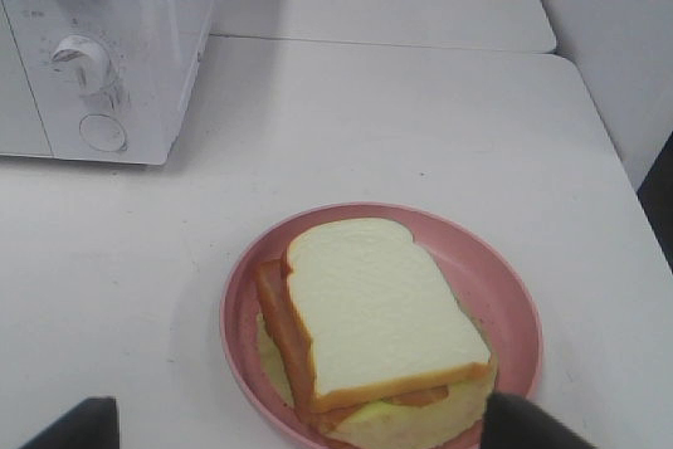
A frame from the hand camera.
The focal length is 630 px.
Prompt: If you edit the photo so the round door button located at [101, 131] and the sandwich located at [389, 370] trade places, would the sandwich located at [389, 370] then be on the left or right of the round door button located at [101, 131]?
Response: Left.

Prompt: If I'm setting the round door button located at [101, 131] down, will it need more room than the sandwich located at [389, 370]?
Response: No.

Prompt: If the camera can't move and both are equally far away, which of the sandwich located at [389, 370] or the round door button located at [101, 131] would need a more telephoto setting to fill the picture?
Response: The round door button.

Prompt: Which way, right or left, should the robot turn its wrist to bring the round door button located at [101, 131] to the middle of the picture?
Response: Left.

